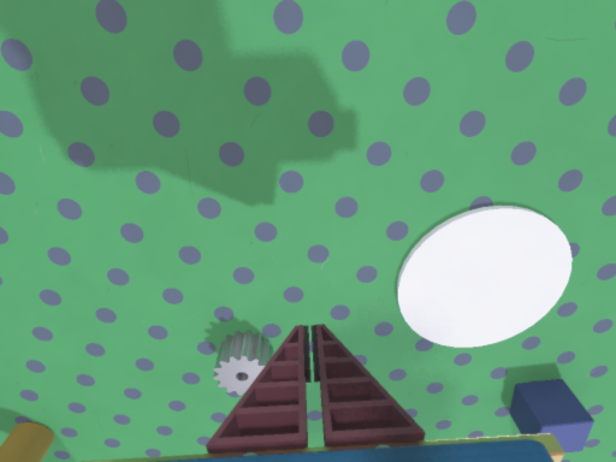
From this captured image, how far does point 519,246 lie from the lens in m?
0.199

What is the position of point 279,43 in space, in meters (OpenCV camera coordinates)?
(-0.012, -0.079, 0.153)

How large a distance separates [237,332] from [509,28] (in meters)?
0.211

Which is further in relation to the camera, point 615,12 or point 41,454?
point 41,454

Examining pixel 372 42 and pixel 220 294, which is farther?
pixel 220 294

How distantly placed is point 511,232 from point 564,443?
159mm

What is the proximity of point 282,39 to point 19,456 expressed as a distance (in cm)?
31.4

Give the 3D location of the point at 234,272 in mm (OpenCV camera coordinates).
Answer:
(-43, 24, 208)

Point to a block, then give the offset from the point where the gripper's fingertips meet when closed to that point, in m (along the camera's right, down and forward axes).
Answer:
(551, 413), offset (0.159, 0.078, 0.087)

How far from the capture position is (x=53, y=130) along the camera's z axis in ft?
0.550

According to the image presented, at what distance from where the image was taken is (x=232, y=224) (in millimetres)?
193

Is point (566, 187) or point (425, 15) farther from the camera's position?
point (566, 187)

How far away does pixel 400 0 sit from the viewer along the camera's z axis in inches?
5.76

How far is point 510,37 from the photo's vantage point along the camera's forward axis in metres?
0.154

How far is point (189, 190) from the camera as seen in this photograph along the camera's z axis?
18.3cm

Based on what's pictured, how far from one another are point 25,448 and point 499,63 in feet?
1.220

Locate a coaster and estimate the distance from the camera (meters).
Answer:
(484, 276), 0.208 meters

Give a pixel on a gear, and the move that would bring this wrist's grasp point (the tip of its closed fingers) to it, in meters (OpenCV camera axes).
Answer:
(241, 360), offset (-0.040, 0.034, 0.061)

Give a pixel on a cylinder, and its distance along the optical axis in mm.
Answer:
[27, 443], 254 mm

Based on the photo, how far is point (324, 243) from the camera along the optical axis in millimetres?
200

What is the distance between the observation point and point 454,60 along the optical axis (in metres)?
0.158
